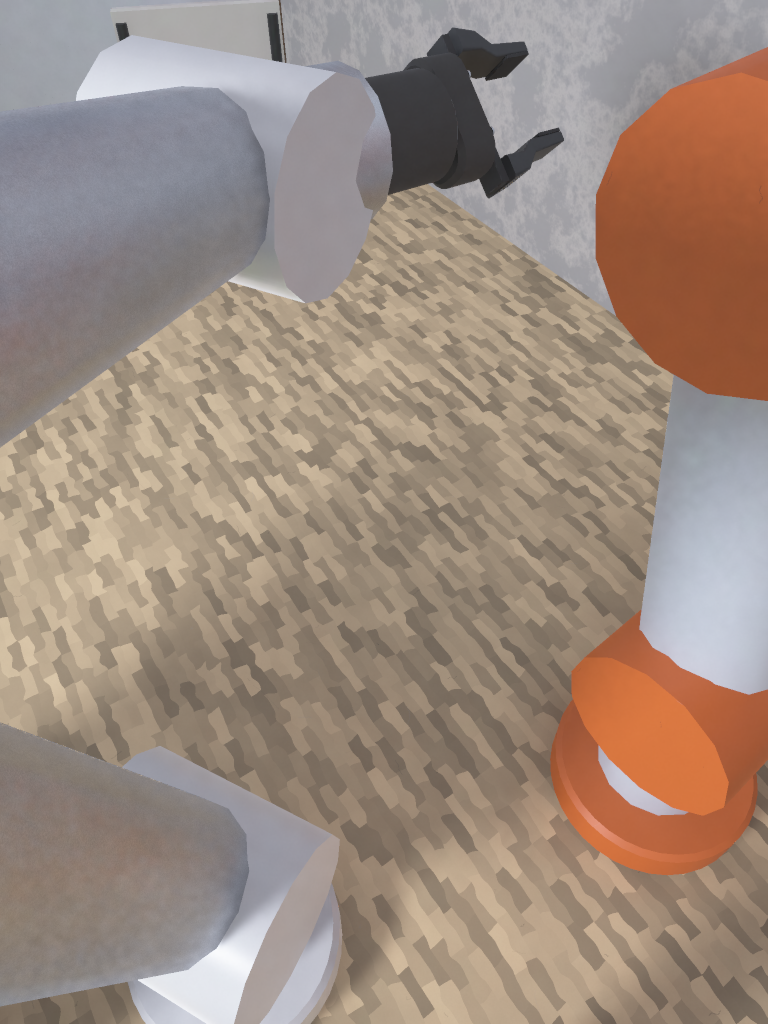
What distance is there between the spot at (681, 774) and the spot at (124, 873)?
A. 32 cm B. 64 cm C. 45 cm D. 22 cm
Answer: A
What distance is there between the spot at (117, 933) and the spot at (497, 873)?
A. 36 cm B. 22 cm
Answer: A
What distance is there between the spot at (235, 157) and the spot at (628, 174)?
A. 15 cm B. 8 cm C. 27 cm D. 51 cm
Answer: A
